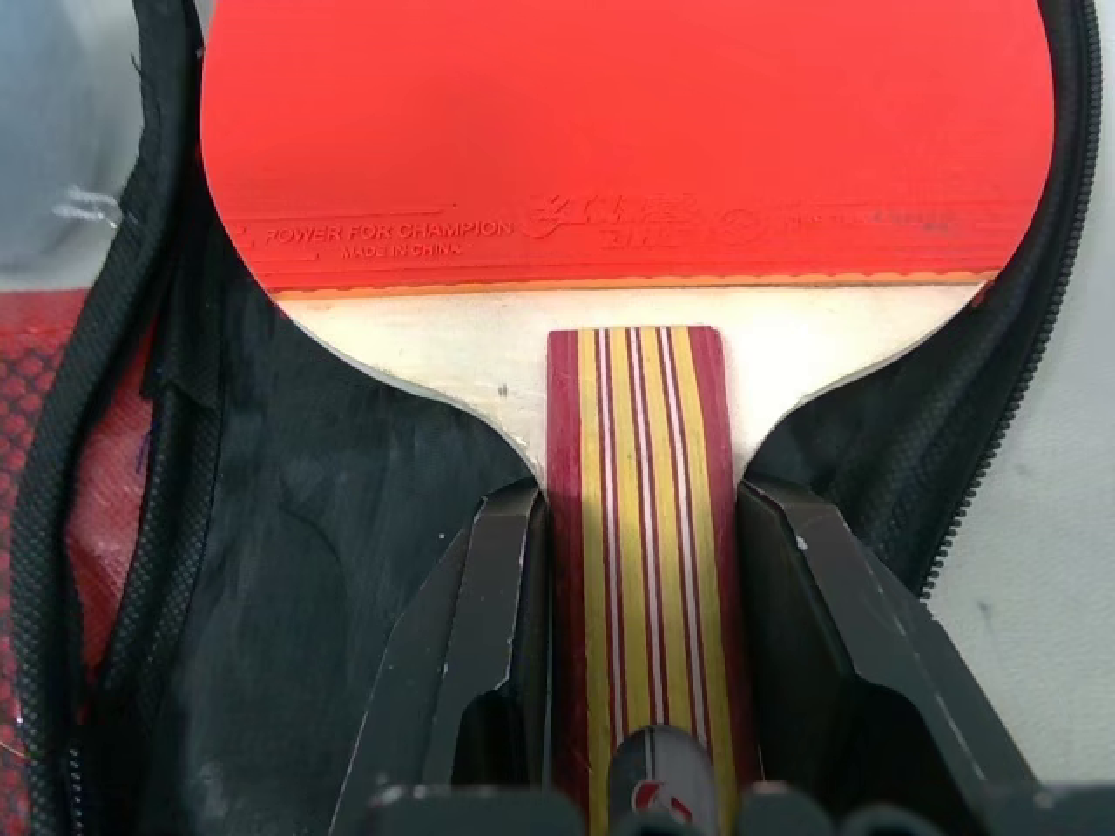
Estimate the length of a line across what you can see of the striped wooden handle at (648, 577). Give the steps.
True span ≈ 2.2 cm
Endpoints: (557, 585), (734, 571)
Span in pixels = √((734 - 557)² + (585 - 571)²) = 178 px
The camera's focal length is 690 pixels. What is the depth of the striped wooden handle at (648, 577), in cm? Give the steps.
Depth = focal length · true span / span in pixels = 690 · 2.2 / 178 = 8.5 cm
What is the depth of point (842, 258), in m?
0.106
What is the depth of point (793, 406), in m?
0.097
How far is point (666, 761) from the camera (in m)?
0.077
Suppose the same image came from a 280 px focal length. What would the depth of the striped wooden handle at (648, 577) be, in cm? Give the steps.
Depth = focal length · true span / span in pixels = 280 · 2.2 / 178 = 3.5 cm
